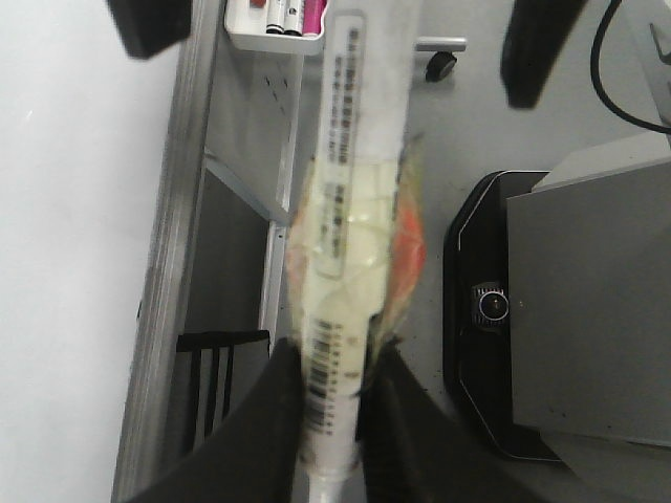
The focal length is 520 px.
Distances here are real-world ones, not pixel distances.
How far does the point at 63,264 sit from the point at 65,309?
20 millimetres

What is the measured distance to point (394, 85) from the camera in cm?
8.2

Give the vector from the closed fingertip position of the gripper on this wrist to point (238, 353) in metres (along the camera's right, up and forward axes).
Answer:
(-0.091, -0.083, 0.371)

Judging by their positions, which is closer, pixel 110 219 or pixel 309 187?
pixel 309 187

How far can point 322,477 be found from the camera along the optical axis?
0.337ft

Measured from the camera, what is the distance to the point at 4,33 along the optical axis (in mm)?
216

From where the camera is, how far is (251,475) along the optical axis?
2.57 inches

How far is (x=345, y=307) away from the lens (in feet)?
0.304

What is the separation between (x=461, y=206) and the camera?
42.40 inches

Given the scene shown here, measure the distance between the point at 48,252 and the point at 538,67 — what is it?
211mm

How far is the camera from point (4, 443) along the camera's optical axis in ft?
0.677

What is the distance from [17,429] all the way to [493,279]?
0.798 meters

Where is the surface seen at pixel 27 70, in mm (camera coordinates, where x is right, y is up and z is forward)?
(-131, 68, 222)

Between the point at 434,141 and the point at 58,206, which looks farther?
the point at 434,141

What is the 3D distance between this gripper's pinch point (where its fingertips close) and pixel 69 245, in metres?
0.166

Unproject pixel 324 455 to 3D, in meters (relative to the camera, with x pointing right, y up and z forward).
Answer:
(-0.002, -0.044, 0.101)

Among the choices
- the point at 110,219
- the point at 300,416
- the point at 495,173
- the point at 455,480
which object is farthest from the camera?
the point at 495,173

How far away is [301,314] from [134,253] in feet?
0.592

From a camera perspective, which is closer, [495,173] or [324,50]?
[324,50]

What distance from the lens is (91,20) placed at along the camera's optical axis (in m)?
0.245

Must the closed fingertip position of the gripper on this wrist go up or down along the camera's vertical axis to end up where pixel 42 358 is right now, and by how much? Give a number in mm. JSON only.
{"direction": "down", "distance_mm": 21}

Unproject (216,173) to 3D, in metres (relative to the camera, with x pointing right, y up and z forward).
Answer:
(-0.105, 0.050, 0.454)

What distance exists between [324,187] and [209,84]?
224 mm

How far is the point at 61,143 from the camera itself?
0.756 feet

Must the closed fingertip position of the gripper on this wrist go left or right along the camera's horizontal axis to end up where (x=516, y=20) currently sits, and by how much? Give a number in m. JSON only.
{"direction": "right", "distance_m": 0.030}

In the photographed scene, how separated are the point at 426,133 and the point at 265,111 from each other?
61.2cm

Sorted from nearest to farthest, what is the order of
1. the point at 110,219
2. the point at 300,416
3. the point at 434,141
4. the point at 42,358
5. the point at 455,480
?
the point at 455,480 < the point at 300,416 < the point at 42,358 < the point at 110,219 < the point at 434,141
